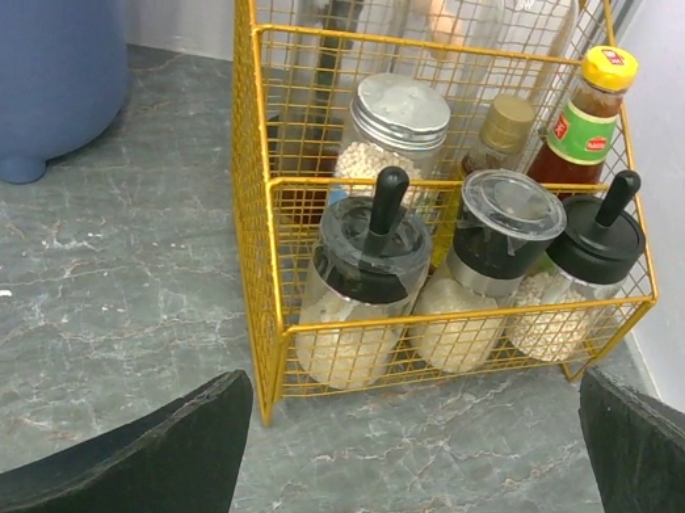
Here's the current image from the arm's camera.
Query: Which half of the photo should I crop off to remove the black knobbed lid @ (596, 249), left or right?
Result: right
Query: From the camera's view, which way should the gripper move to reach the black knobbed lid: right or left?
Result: right
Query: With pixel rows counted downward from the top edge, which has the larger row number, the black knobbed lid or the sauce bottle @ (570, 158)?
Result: the black knobbed lid
